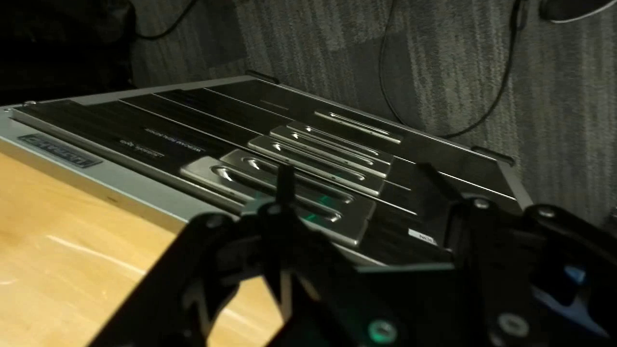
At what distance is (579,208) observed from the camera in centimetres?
99.2

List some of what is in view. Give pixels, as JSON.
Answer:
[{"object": "silver handles", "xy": [359, 227]}]
